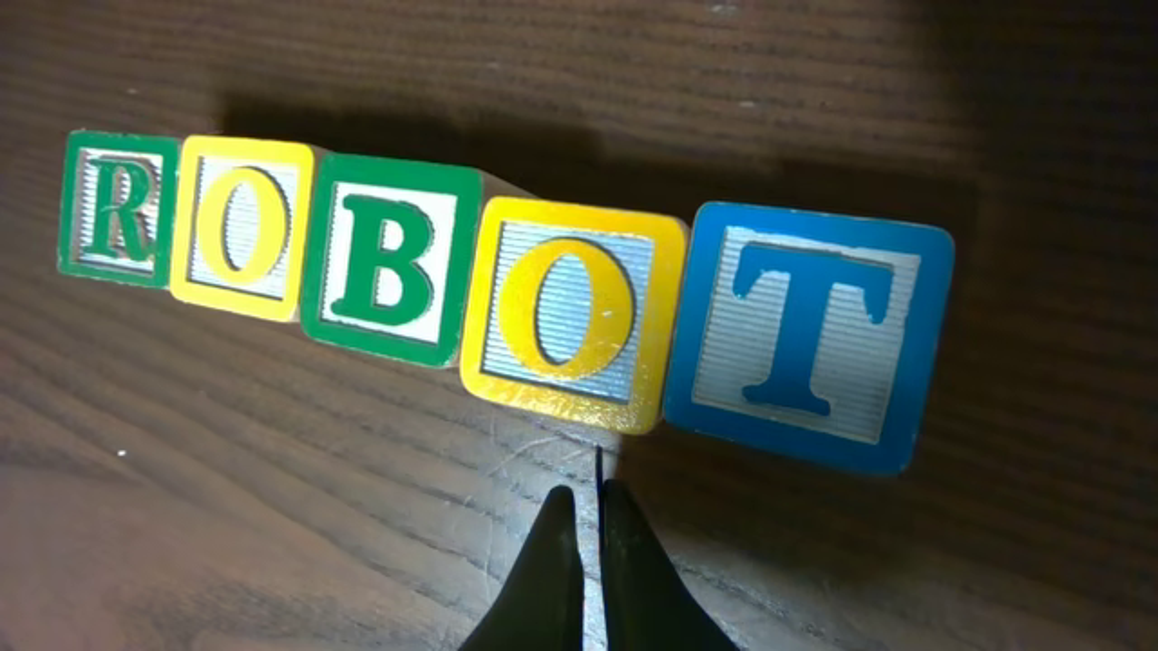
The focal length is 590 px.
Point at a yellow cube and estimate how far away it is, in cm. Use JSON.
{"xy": [246, 178], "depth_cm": 9.9}
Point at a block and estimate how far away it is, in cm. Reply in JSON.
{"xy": [815, 286], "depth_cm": 7.2}
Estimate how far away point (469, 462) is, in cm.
12.2
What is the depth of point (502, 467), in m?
0.120
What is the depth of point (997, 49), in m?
0.092
